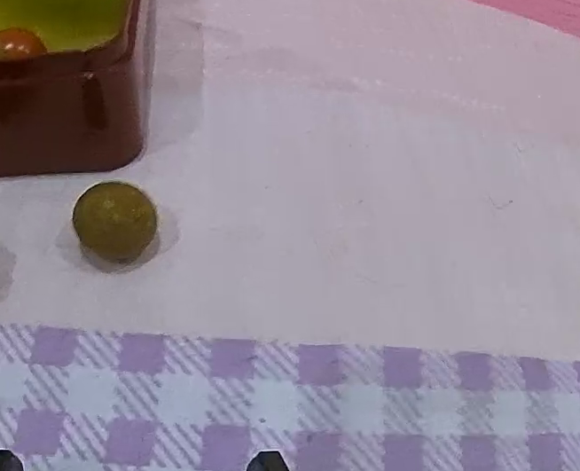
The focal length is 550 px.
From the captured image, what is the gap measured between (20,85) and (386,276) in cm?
13.0

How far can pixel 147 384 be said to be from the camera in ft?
0.464

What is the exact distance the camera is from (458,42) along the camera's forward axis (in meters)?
0.283

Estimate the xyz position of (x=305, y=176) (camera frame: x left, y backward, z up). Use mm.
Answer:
(-6, -198, 21)

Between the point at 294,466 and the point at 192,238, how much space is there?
7.8 centimetres

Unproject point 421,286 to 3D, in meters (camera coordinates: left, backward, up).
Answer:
(-0.044, -0.178, -0.015)

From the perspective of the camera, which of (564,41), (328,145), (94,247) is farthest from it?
(564,41)

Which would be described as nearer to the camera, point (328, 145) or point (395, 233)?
point (395, 233)

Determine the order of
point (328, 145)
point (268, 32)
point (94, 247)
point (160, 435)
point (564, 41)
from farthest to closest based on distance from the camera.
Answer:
point (564, 41) → point (268, 32) → point (328, 145) → point (94, 247) → point (160, 435)

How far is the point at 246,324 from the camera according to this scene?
0.520 ft

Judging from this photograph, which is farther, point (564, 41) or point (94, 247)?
point (564, 41)

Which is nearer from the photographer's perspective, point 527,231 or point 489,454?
point 489,454

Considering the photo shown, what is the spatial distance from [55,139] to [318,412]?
12.1 centimetres

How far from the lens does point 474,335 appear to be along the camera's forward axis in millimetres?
170

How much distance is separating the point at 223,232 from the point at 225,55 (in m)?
0.101

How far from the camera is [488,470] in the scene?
5.67 inches

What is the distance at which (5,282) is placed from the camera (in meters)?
0.153

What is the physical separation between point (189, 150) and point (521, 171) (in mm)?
142

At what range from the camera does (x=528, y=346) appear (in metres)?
0.172

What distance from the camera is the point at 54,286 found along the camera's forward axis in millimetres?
155

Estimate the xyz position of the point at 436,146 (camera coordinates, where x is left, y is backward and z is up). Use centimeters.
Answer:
(-6.2, -22.2, 3.8)

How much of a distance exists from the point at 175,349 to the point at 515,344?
112 mm

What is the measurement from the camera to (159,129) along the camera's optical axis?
203 mm
